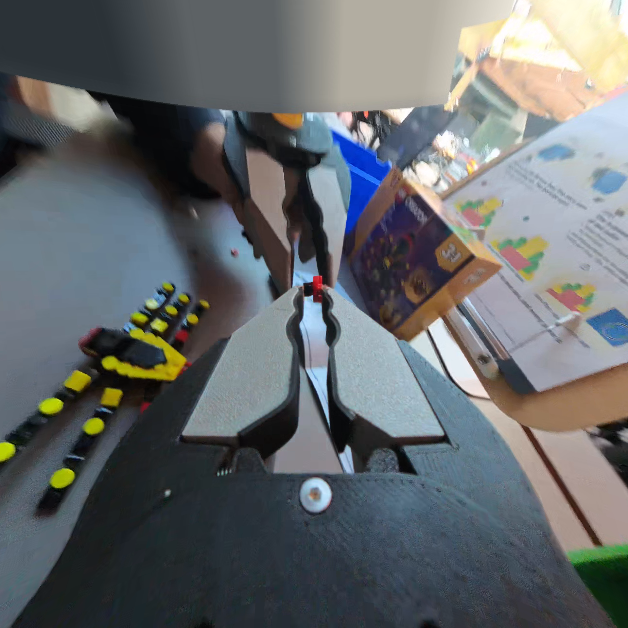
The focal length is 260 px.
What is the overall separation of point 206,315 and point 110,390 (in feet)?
0.312

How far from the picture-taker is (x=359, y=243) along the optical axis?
400 millimetres

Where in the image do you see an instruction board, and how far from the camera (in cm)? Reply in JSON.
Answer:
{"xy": [550, 271], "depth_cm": 28.2}

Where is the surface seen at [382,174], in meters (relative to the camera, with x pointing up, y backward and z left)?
(0.310, -0.585, -0.152)

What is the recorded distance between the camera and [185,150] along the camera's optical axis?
0.276 metres

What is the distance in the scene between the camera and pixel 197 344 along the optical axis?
214 mm

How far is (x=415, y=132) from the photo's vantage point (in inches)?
57.44

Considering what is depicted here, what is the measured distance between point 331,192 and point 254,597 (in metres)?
0.203

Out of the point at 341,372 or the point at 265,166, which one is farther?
the point at 265,166

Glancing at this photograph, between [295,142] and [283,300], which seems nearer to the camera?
[283,300]

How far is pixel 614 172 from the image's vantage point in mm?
287

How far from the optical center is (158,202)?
1.007ft

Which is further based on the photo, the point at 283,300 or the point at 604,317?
the point at 604,317

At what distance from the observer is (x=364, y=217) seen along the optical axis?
1.307 ft

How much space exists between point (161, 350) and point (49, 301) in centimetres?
9.1

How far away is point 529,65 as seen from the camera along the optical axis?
4669 millimetres

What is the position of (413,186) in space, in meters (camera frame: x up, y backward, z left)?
(0.154, -0.320, -0.121)

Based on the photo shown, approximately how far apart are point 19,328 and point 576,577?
0.262m
